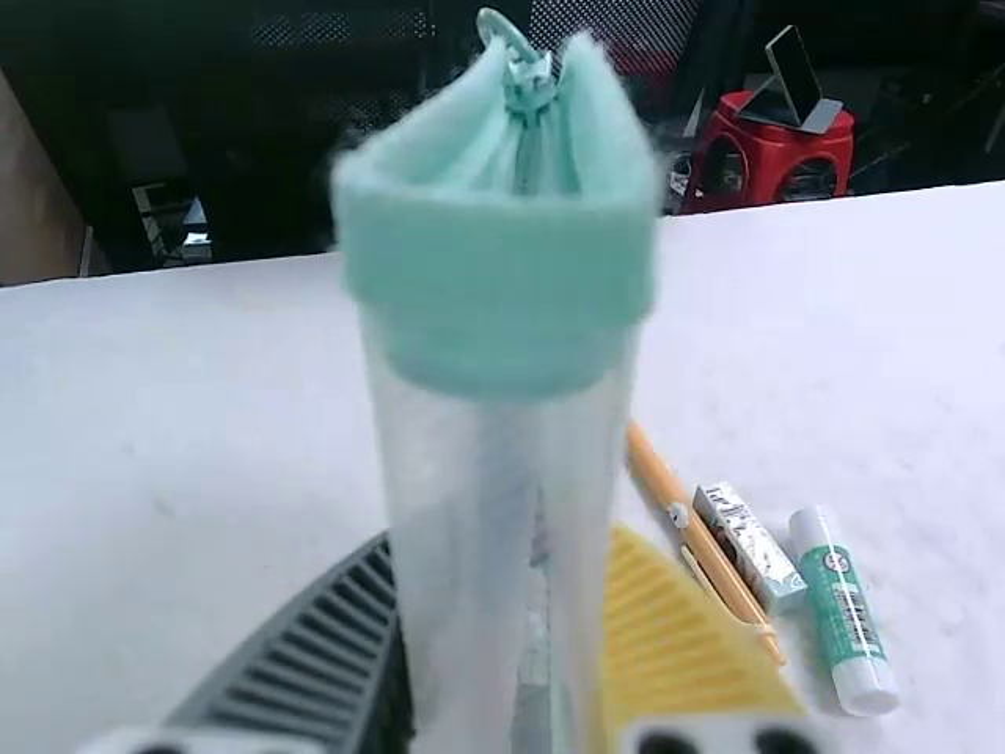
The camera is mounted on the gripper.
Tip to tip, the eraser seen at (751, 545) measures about 2.3 inches.
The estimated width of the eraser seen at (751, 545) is 0.7 inches.
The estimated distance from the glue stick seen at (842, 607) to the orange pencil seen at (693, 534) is 2.4 inches.
